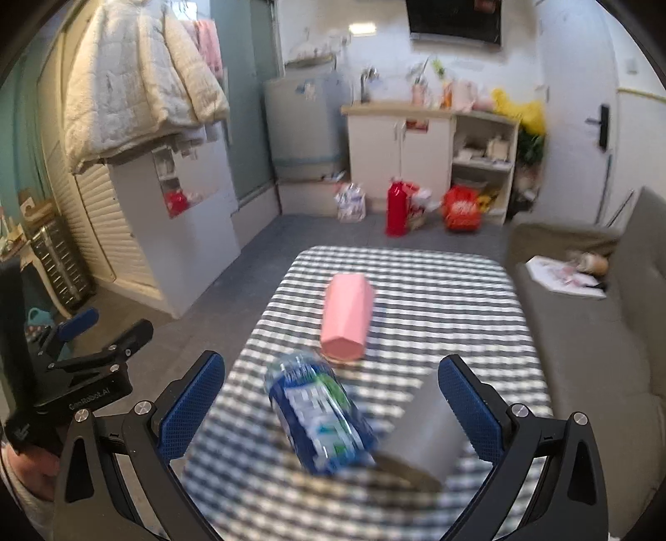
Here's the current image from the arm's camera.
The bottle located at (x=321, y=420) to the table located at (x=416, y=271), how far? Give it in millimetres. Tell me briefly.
Around 312 mm, point to point.

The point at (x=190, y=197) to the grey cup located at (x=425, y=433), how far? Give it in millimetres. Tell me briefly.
Around 1311 mm, point to point.

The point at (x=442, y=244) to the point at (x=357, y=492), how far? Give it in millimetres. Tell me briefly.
Around 1480 mm, point to point.

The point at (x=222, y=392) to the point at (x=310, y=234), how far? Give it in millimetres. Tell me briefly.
Around 1469 mm, point to point.

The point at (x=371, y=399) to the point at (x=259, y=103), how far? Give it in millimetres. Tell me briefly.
Around 1940 mm, point to point.

